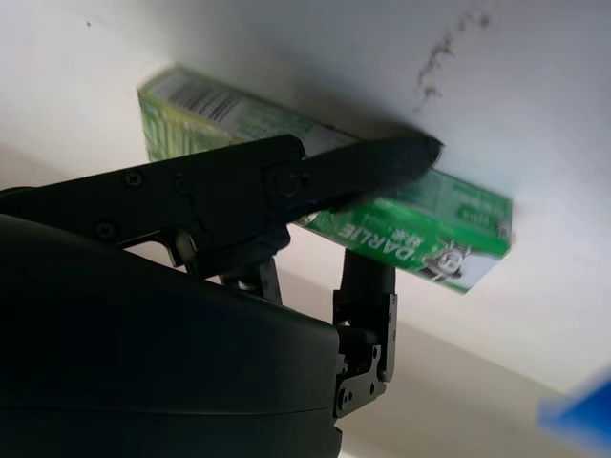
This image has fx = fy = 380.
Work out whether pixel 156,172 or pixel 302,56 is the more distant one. Pixel 302,56
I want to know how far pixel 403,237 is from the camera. 0.13 meters
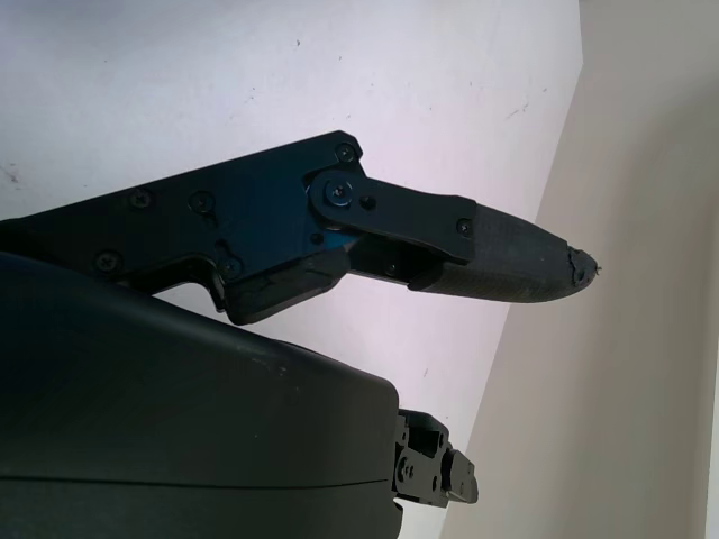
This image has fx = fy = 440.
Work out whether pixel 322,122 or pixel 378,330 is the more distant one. Pixel 378,330
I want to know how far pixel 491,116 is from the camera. 0.44 meters
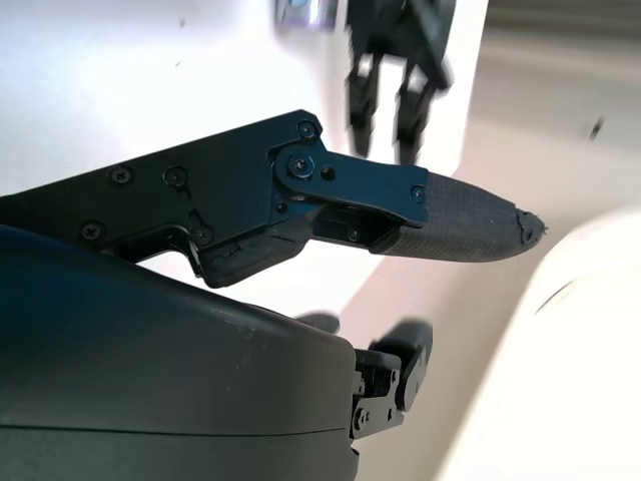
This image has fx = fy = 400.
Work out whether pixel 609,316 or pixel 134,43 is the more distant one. Pixel 609,316
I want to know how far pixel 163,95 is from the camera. 0.27 meters
